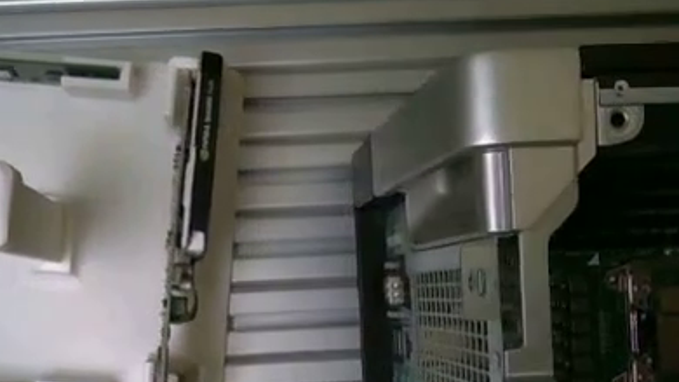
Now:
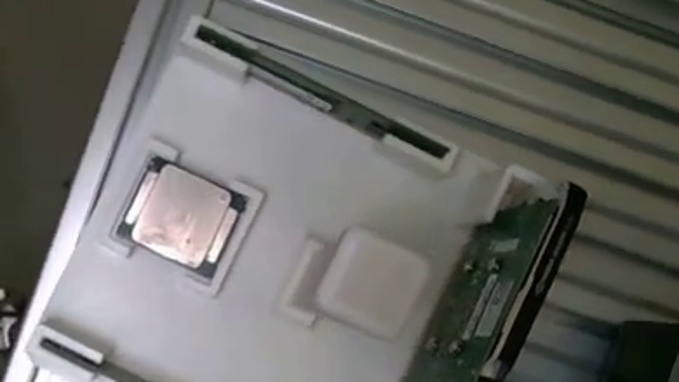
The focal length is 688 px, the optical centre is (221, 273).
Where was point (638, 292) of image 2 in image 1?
[362, 126]
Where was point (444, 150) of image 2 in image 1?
[118, 70]
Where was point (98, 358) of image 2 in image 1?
out of view
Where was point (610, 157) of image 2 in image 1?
[289, 18]
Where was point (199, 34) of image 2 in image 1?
out of view
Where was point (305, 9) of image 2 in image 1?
out of view
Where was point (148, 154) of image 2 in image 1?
out of view
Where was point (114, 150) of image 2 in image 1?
out of view
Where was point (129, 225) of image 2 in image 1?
out of view
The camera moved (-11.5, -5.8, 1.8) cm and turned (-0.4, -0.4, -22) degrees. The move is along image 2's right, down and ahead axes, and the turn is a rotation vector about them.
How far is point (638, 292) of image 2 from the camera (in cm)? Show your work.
In image 1: (362, 126)
Lens distortion: small
Without the rotation = (362, 126) rotated by (0.4, 0.4, 22) degrees = (413, 185)
Parallax in x = 413 - 638 = -225 px
Pixels from centre = 413 - 221 = 192 px
Depth = (focal length * move right - pixels from centre * move ahead) / parallax = (688 * (-11.5) - 192 * 1.8) / (-225) = (-7912 - 345.6) / (-225) = -8257.6 / (-225) = 36.7 cm
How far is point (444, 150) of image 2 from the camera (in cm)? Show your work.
In image 1: (118, 70)
Lens distortion: small
Without the rotation = (118, 70) rotated by (0.4, 0.4, 22) degrees = (207, 42)
Parallax in x = 207 - 444 = -237 px
Pixels from centre = 207 - 221 = -14 px
Depth = (focal length * move right - pixels from centre * move ahead) / parallax = (688 * (-11.5) - (-14) * 1.8) / (-237) = (-7912 - (-25.2)) / (-237) = -7886.8 / (-237) = 33.3 cm
